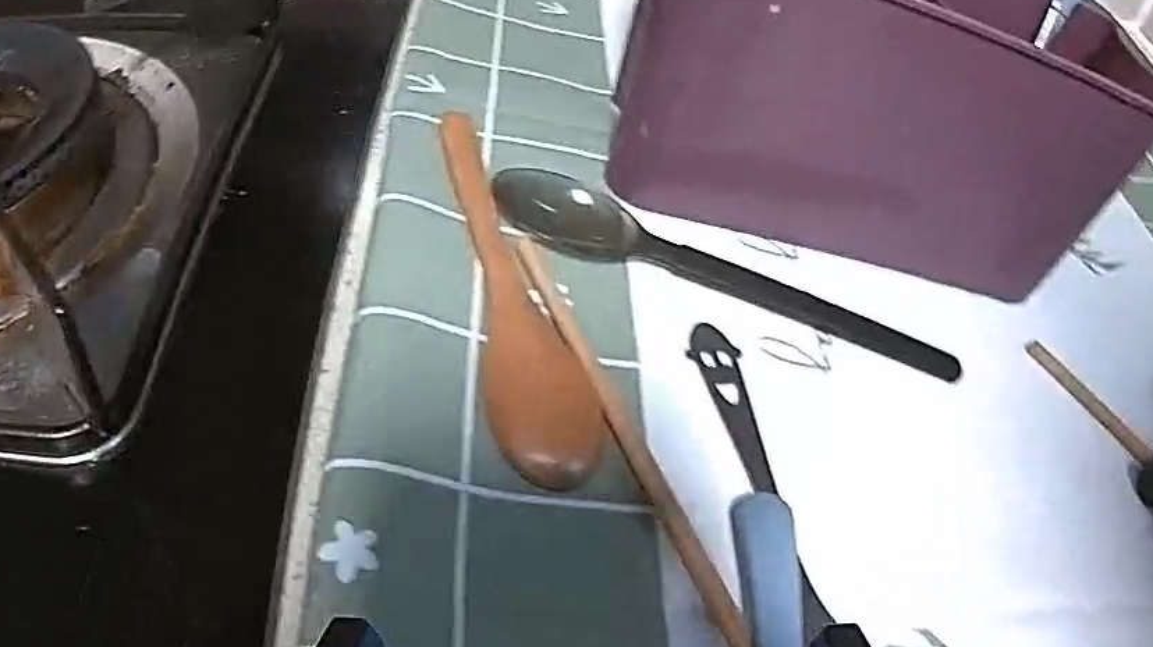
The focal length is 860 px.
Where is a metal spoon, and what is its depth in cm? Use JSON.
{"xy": [553, 208], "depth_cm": 27.8}
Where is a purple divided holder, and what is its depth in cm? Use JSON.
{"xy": [832, 75], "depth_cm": 24.1}
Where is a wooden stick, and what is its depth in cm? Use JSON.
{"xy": [692, 553], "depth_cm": 21.3}
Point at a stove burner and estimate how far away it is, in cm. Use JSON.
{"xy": [11, 95], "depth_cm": 21.8}
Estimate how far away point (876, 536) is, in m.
0.229
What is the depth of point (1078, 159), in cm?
25.2
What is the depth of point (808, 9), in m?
0.222
